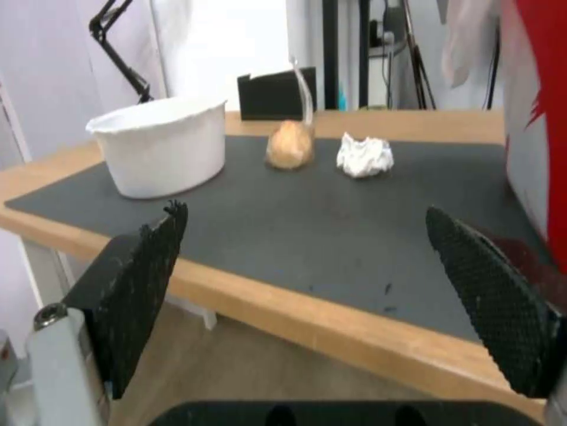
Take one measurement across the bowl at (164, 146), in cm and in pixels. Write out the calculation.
Real span ≈ 19.1 cm
Opposite edges: (105, 160), (224, 133)
Span in the image = √((224 − 105)² + (160 − 133)²) = 122 px
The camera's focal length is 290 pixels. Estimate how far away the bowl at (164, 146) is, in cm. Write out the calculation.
Distance from the camera = focal length × real span / span in the image = 290 × 19.1 / 122 = 45.4 cm
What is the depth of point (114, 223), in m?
0.40
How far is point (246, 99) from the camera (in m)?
0.90
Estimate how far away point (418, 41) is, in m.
2.59
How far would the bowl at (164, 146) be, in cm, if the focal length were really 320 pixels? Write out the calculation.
Distance from the camera = focal length × real span / span in the image = 320 × 19.1 / 122 = 50.1 cm
